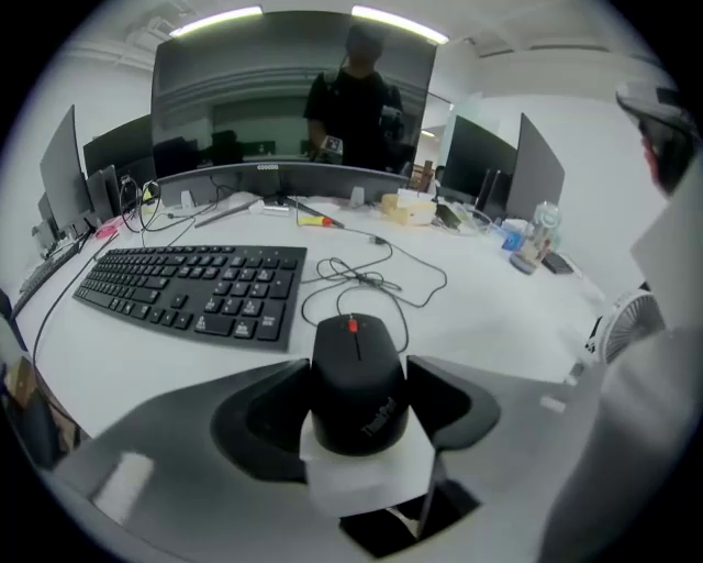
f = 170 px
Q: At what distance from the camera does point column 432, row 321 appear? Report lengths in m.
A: Around 0.170 m.
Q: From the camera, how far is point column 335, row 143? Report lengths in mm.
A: The camera is 269 mm from point column 335, row 143.
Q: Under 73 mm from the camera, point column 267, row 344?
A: no
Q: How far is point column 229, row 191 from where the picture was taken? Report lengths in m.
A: 0.360 m or so.
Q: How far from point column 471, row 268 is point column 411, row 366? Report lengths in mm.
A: approx 262 mm
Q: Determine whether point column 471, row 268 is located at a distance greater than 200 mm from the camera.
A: yes
